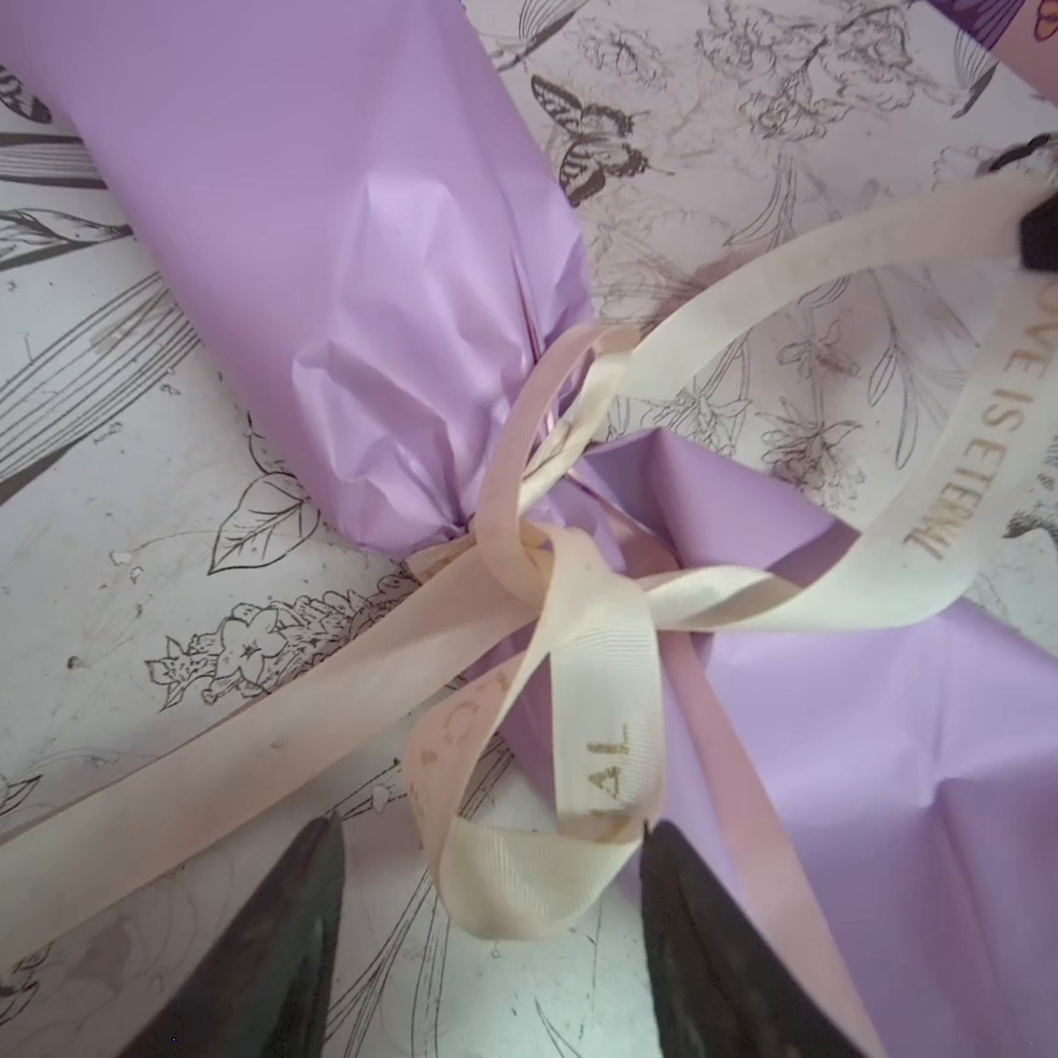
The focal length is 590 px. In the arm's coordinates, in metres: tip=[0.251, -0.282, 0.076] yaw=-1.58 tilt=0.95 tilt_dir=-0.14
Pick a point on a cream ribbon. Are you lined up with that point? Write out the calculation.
Cream ribbon: at (949, 226)
Going straight down, the gripper lands at: (434, 854)
Offset right in the picture ≈ 0.143 m
Offset up in the picture ≈ 0.156 m
Picture right, in the arm's axes = (cos(yaw), sin(yaw)) = (cos(-1.58), sin(-1.58)) = (-0.009, -1.000)
Picture up, in the arm's axes = (-sin(yaw), cos(yaw)) = (1.000, -0.009)
Move = offset right × picture right + offset up × picture up = 0.143 × (-0.009, -1.000) + 0.156 × (1.000, -0.009) = (0.155, -0.144) m
Goal = tip + move = (0.251, -0.282) + (0.155, -0.144) = (0.406, -0.426) m
Distance to move = √(0.155² + (-0.144)²) = 0.212 m
Lined up (within 0.02 m)? 0.212 ≥ 0.02, so no
